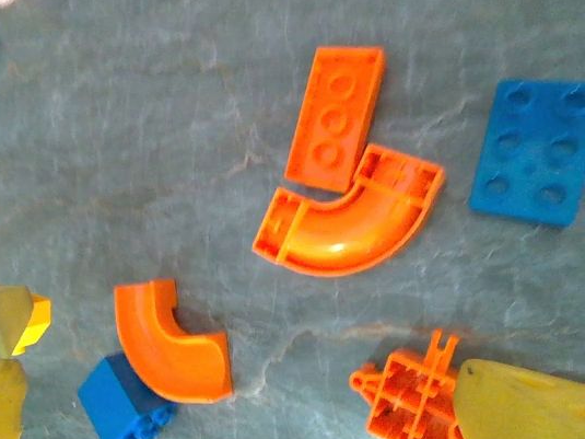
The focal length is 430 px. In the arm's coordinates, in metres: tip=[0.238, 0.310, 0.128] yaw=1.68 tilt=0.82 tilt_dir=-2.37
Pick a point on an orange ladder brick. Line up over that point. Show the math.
Orange ladder brick: at (421, 404)
Spot straight below the gripper: (383, 334)
Error right in the picture: about 0.019 m
Error up in the picture: about -0.021 m
Picture right, in the arm's axes = (cos(yaw), sin(yaw)) = (cos(1.68), sin(1.68)) = (-0.109, 0.994)
Picture up, in the arm's axes = (-sin(yaw), cos(yaw)) = (-0.994, -0.109)
Move = error right * picture right + error up * picture up = 0.019 * (-0.109, 0.994) + (-0.021) * (-0.994, -0.109) = (0.019, 0.021) m
Goal = tip + move = (0.238, 0.310) + (0.019, 0.021) = (0.257, 0.331) m
Distance to move = sqrt(0.019^2 + 0.021^2) = 0.028 m
Lined up already (within 0.02 m)? 0.028 >= 0.02, so no
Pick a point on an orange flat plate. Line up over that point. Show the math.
Orange flat plate: at (335, 117)
Spot straight below the gripper: (383, 334)
Error right in the picture: about -0.013 m
Error up in the picture: about 0.099 m
Picture right, in the arm's axes = (cos(yaw), sin(yaw)) = (cos(1.68), sin(1.68)) = (-0.109, 0.994)
Picture up, in the arm's axes = (-sin(yaw), cos(yaw)) = (-0.994, -0.109)
Move = error right * picture right + error up * picture up = -0.013 * (-0.109, 0.994) + 0.099 * (-0.994, -0.109) = (-0.097, -0.024) m
Goal = tip + move = (0.238, 0.310) + (-0.097, -0.024) = (0.141, 0.286) m
Distance to move = sqrt((-0.097)^2 + (-0.024)^2) = 0.100 m
Lined up already (within 0.02 m)? 0.100 >= 0.02, so no
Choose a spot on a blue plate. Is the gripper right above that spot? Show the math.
Blue plate: at (530, 151)
Spot straight below the gripper: (383, 334)
Error right in the picture: about 0.060 m
Error up in the picture: about 0.067 m
Picture right, in the arm's axes = (cos(yaw), sin(yaw)) = (cos(1.68), sin(1.68)) = (-0.109, 0.994)
Picture up, in the arm's axes = (-sin(yaw), cos(yaw)) = (-0.994, -0.109)
Move = error right * picture right + error up * picture up = 0.060 * (-0.109, 0.994) + 0.067 * (-0.994, -0.109) = (-0.073, 0.052) m
Goal = tip + move = (0.238, 0.310) + (-0.073, 0.052) = (0.165, 0.362) m
Distance to move = sqrt((-0.073)^2 + 0.052^2) = 0.090 m
Lined up (within 0.02 m)? 0.090 >= 0.02, so no
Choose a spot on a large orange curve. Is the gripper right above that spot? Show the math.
Large orange curve: at (350, 221)
Spot straight below the gripper: (383, 334)
Error right in the picture: about -0.008 m
Error up in the picture: about 0.049 m
Picture right, in the arm's axes = (cos(yaw), sin(yaw)) = (cos(1.68), sin(1.68)) = (-0.109, 0.994)
Picture up, in the arm's axes = (-sin(yaw), cos(yaw)) = (-0.994, -0.109)
Move = error right * picture right + error up * picture up = -0.008 * (-0.109, 0.994) + 0.049 * (-0.994, -0.109) = (-0.048, -0.013) m
Goal = tip + move = (0.238, 0.310) + (-0.048, -0.013) = (0.190, 0.297) m
Distance to move = sqrt((-0.048)^2 + (-0.013)^2) = 0.050 m
Lined up (within 0.02 m)? 0.050 >= 0.02, so no
